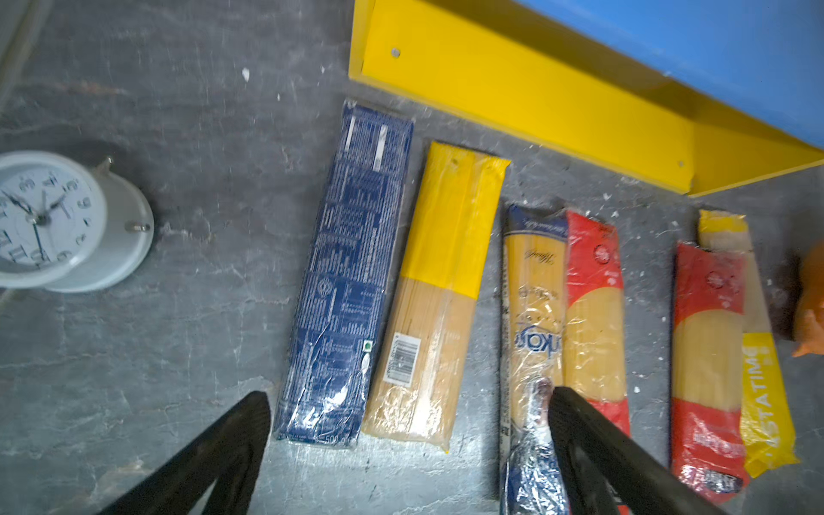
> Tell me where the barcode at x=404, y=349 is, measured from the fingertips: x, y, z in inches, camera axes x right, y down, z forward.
[-0.2, 1.4, 6.1]
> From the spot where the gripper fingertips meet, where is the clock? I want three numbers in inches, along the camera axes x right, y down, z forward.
[-8.5, -2.7, 3.6]
